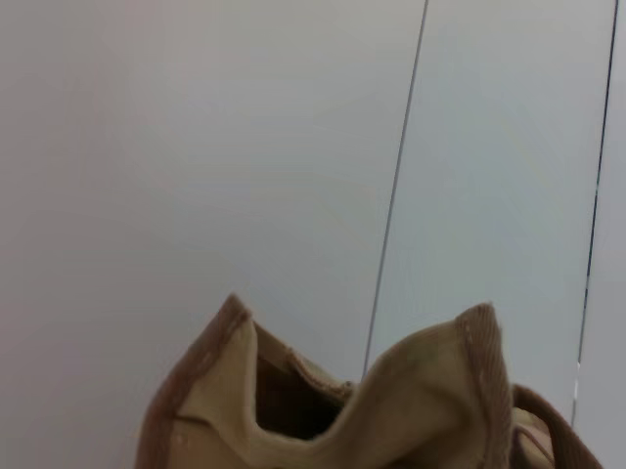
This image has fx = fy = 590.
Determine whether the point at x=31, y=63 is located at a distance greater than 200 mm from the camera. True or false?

true

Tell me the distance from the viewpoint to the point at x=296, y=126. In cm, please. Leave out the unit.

51.5

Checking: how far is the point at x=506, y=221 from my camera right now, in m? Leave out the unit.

0.728

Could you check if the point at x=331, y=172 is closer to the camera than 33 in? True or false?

true

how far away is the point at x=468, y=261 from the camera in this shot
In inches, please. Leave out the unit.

26.7

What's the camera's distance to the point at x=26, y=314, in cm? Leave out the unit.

38.5

